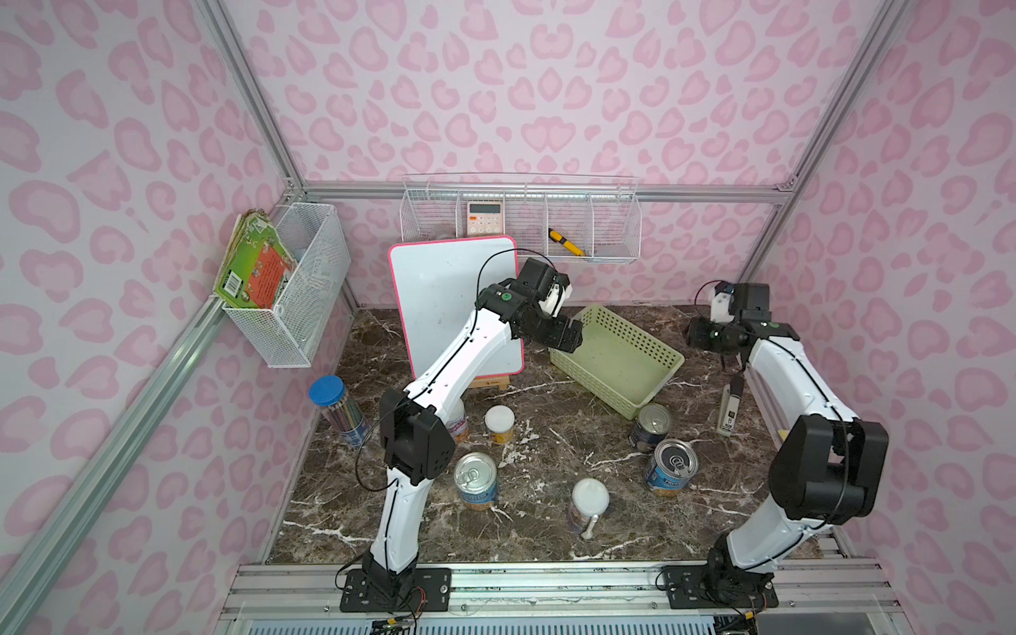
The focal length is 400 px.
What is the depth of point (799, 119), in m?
0.864
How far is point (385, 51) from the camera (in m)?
0.775
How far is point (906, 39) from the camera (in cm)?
70.8
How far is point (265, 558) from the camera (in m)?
0.836
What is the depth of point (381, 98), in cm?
83.4
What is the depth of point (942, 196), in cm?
65.7
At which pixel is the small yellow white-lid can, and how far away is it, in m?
(500, 420), 0.907 m
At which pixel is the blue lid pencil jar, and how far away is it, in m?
(328, 393), 0.800 m
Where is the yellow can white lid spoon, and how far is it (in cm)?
(589, 496), 73.3 cm
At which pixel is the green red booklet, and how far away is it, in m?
(257, 265), 0.749 m
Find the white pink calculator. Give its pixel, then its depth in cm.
(483, 218), 97.0 cm
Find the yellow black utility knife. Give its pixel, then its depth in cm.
(557, 236), 100.3 cm
